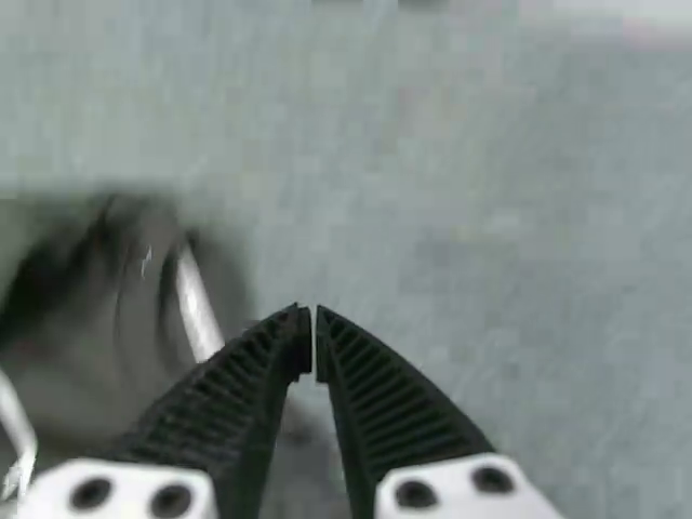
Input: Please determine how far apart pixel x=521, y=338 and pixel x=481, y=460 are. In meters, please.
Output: 0.199 m
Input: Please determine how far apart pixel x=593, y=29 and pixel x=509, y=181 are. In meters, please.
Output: 0.126 m
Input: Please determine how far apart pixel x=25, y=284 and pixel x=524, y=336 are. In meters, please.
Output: 0.250 m
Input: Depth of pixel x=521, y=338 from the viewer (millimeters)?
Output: 263 mm
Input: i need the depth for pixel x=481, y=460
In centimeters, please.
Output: 7.9 cm
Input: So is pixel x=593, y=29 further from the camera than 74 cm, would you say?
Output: no
